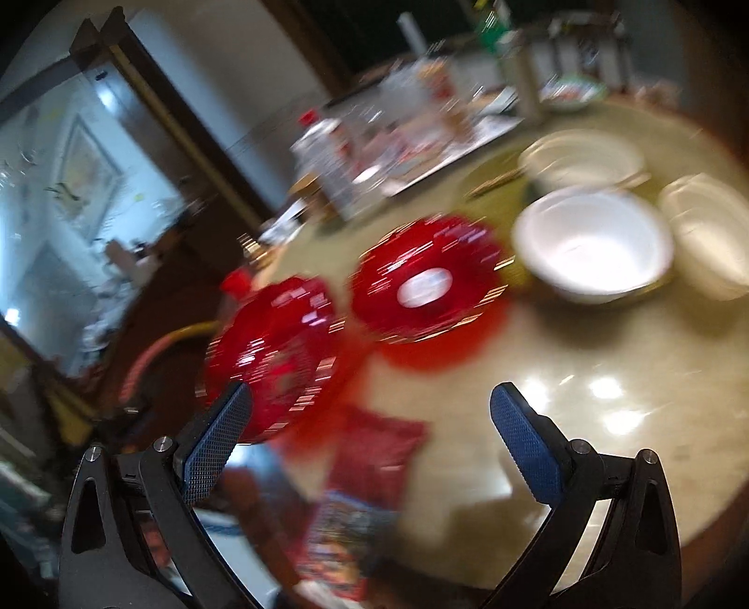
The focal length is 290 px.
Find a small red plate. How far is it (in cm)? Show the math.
Position in the image: (428, 281)
Edge pixels: (352, 307), (499, 248)
Apparent size = √((499 − 352)² + (307 − 248)²) = 158 px
Physical size ≈ 14.6 cm
Depth = focal length × physical size / apparent size = 290 × 14.6 / 158 = 26.8 cm
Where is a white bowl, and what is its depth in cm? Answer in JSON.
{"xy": [591, 244], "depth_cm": 20.1}
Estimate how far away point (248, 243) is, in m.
0.542
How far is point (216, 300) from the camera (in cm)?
120.7
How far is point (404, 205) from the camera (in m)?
0.448
